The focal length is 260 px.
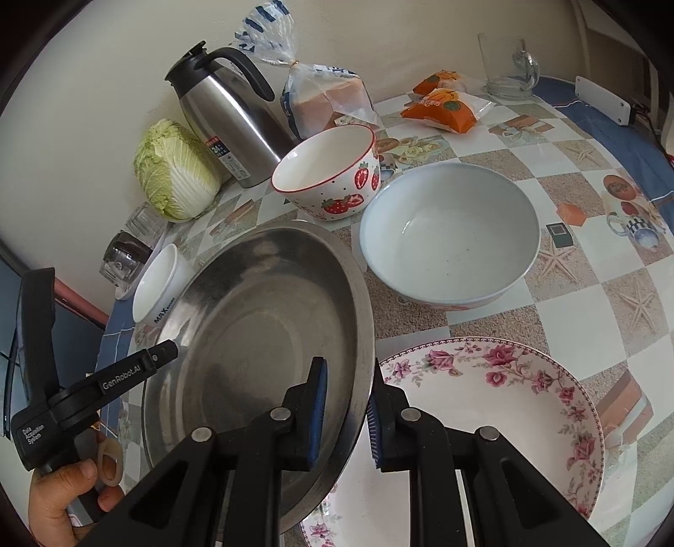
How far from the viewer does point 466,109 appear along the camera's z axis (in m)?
0.226

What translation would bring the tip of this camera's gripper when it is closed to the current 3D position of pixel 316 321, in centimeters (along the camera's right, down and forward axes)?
(-1.7, -2.1, 3.6)

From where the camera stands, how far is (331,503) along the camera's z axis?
12.5cm

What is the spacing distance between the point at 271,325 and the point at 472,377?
0.142 m

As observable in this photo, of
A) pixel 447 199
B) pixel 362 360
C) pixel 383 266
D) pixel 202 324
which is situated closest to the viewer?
pixel 362 360

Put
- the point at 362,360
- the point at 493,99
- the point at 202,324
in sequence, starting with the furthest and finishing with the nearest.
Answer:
the point at 493,99, the point at 202,324, the point at 362,360

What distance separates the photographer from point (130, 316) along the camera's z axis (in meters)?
0.412

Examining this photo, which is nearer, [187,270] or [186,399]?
[186,399]

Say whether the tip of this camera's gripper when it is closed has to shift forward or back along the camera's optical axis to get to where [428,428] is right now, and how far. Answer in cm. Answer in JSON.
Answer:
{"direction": "back", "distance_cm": 6.1}

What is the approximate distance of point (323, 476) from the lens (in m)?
0.083

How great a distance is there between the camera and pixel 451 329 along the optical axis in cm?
16.3

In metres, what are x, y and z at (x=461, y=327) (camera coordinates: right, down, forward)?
(0.080, 0.021, 0.160)

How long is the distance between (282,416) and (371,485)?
0.100 meters

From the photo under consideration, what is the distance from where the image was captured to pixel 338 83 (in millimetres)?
256

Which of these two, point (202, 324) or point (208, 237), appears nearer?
point (202, 324)

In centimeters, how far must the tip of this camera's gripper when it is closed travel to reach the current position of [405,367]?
3.8

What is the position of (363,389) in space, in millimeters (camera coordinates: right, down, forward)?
(8, 36, 95)

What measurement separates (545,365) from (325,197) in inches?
8.12

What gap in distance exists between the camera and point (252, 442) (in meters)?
0.064

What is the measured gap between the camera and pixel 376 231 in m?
0.166

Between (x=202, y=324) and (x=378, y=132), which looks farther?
(x=378, y=132)

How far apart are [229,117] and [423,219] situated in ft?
1.089

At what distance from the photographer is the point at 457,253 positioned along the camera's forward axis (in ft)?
0.565

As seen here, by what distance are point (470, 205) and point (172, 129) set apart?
466mm

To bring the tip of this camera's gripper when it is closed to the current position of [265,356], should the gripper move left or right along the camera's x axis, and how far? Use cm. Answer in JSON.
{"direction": "left", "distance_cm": 5.6}

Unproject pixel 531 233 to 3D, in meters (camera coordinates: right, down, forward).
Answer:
(0.110, -0.036, 0.117)

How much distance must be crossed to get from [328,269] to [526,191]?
196 millimetres
